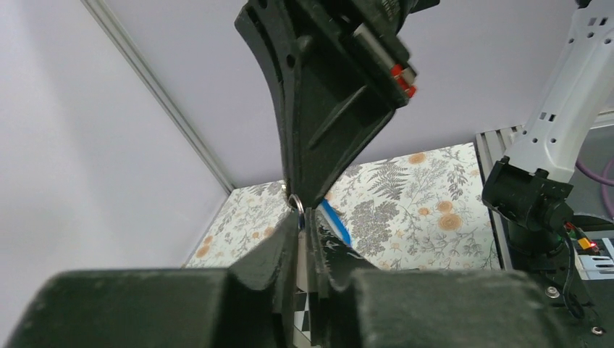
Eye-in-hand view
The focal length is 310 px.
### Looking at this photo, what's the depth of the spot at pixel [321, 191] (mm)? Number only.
174

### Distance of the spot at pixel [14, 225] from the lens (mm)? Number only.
545

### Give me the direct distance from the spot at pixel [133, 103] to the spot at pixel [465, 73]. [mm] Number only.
782

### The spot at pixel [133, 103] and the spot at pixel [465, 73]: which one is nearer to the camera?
spot at pixel [465, 73]

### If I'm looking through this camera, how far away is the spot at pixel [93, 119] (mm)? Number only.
691

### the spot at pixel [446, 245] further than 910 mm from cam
no

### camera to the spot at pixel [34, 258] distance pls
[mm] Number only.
560

